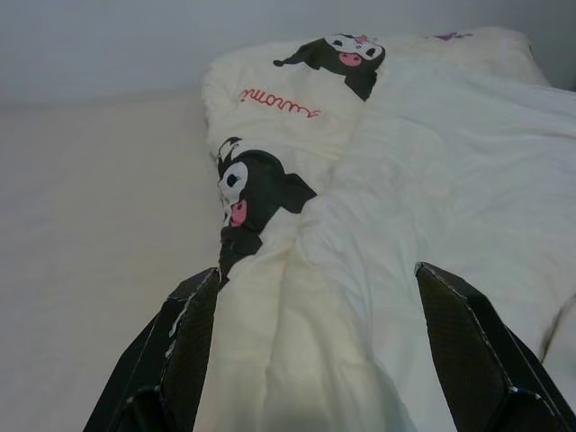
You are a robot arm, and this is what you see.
- Please tell me the depth of the spot at column 240, row 248 as seen from the camera. Report lengths in m.
- The spot at column 240, row 248 sits 0.406 m from the camera.
- Out of the spot at column 493, row 361 and the spot at column 253, row 198, which is closer in?
- When the spot at column 493, row 361 and the spot at column 253, row 198 are compared by distance to the camera, the closer is the spot at column 493, row 361.
- From where this photo was taken, how far away is the spot at column 391, row 202? Report lengths in m.
- As far as I can tell, the spot at column 391, row 202 is 0.434 m from the camera.
- In this photo, does the spot at column 540, row 191 lie less than 0.3 m from the point the shot was taken from? Return a boolean.
- False
- How much distance separates the camera from the spot at column 237, row 94? Report lengths in m.
- The spot at column 237, row 94 lies at roughly 0.626 m from the camera.
- what depth is the spot at column 523, row 51 at
Report lengths in m.
- The spot at column 523, row 51 lies at roughly 0.653 m from the camera.
- Length of the straight line joining the spot at column 240, row 248 and the spot at column 391, row 202? Report lengths in m.
- The Euclidean distance from the spot at column 240, row 248 to the spot at column 391, row 202 measures 0.183 m.
